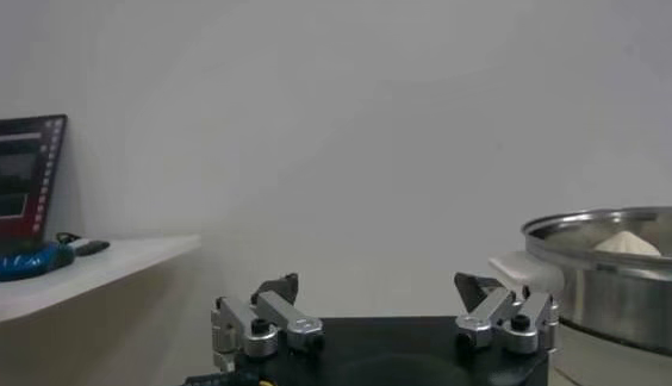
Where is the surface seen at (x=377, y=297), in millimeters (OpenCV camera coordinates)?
(74, 185, 695)

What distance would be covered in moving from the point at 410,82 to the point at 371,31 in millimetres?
110

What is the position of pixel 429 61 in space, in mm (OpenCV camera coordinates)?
(160, -224, 654)

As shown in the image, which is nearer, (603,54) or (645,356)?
(645,356)

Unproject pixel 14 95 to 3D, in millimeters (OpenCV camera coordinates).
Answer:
(-580, -176, 733)

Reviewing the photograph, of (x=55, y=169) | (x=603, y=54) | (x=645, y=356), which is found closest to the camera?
(x=645, y=356)

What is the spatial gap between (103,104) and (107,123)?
3.5 cm

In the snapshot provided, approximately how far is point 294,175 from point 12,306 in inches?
16.25

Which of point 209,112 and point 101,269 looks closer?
point 101,269

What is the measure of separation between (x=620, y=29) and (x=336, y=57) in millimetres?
479

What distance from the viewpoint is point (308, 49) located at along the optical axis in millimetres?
672

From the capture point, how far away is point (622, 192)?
64.0 centimetres

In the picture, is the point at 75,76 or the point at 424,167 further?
the point at 75,76

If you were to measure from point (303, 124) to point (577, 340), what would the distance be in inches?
19.97

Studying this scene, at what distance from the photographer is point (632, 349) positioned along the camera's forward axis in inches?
11.23

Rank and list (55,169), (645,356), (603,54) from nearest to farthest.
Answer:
1. (645,356)
2. (603,54)
3. (55,169)

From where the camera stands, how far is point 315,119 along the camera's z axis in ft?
2.230

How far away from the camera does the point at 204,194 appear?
2.322 feet

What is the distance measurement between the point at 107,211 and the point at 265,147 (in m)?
0.312

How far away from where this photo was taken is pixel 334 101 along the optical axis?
0.674 meters

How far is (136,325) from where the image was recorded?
739 millimetres

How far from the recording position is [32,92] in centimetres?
72.8

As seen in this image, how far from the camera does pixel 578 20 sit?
0.626 metres
